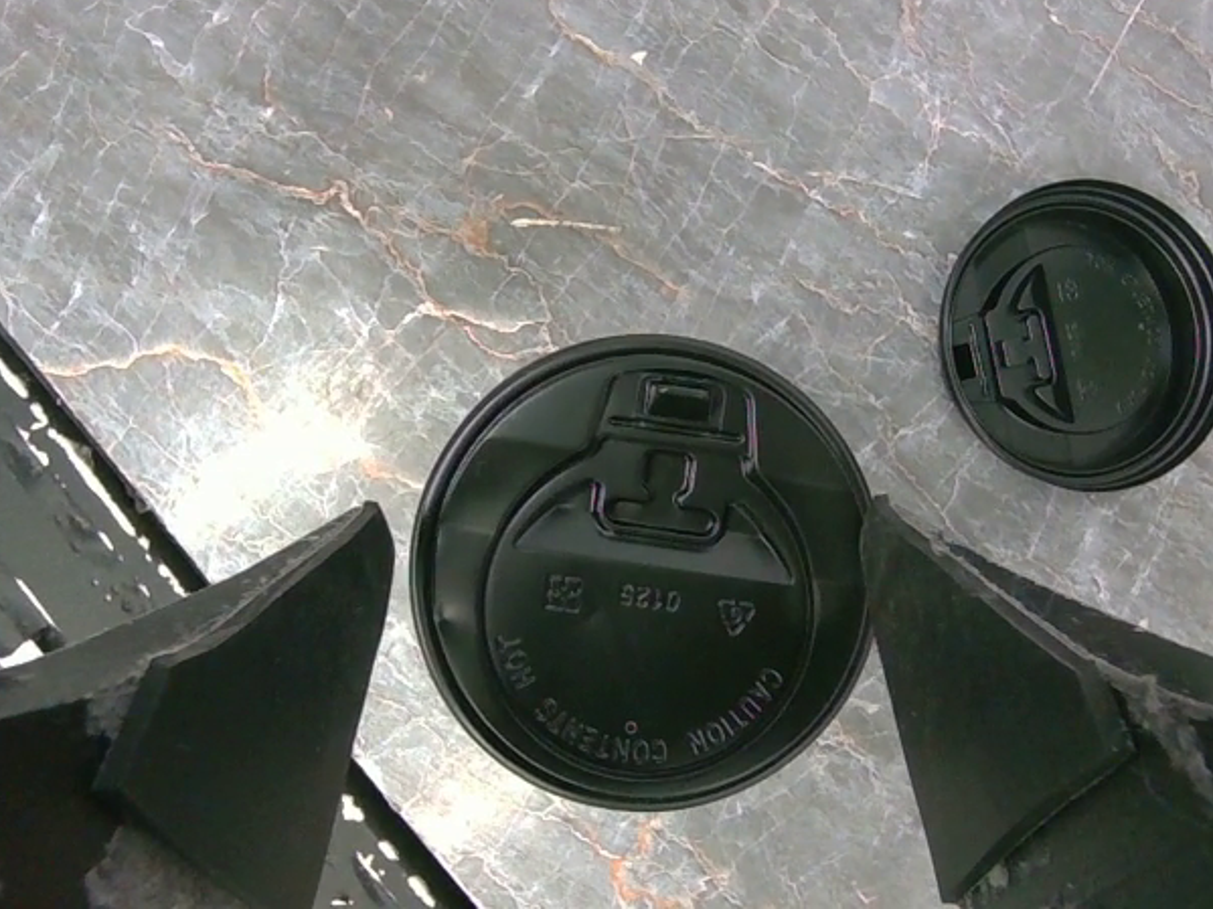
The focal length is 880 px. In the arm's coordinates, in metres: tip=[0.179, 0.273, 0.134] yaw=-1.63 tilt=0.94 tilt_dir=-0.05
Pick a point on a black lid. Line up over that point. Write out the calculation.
Black lid: pixel (640, 584)
Where the gripper would land: (625, 522)
Gap right in the image ≈ 0.003 m
Gap up in the image ≈ -0.011 m
Image right, in the arm's axes = (cos(yaw), sin(yaw)) = (cos(-1.63), sin(-1.63)) = (-0.059, -0.998)
Image up, in the arm's axes = (-sin(yaw), cos(yaw)) = (0.998, -0.059)
Move = gap right × image right + gap up × image up = 0.003 × (-0.059, -0.998) + (-0.011) × (0.998, -0.059) = (-0.011, -0.002) m
Target = tip + move = (0.179, 0.273) + (-0.011, -0.002) = (0.168, 0.271) m
Length of the move = √((-0.011)² + (-0.002)²) = 0.011 m
Lined up before moving (within 0.02 m)? 0.011 < 0.02, so yes
